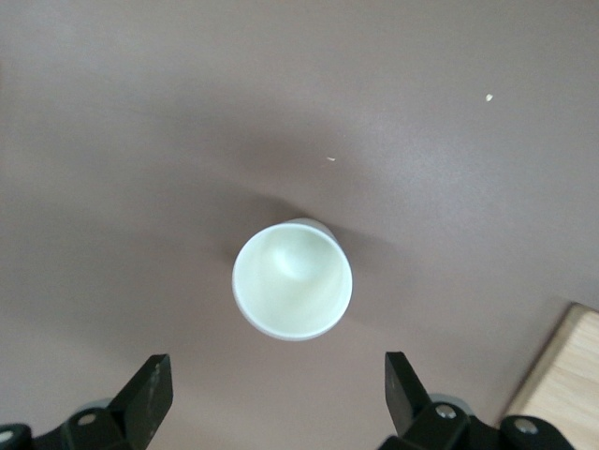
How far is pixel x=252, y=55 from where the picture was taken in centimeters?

Around 28.3 centimeters

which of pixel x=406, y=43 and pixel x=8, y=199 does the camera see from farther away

Pixel x=8, y=199

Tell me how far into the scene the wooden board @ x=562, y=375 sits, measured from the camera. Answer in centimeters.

Around 29.3 centimeters

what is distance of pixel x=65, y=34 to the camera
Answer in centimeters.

Around 29.5 centimeters

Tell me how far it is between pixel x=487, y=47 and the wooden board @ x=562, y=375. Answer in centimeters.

Around 26.6 centimeters

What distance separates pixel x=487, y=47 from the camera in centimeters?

Around 26.4 centimeters

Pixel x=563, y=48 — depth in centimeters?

Around 25.9 centimeters

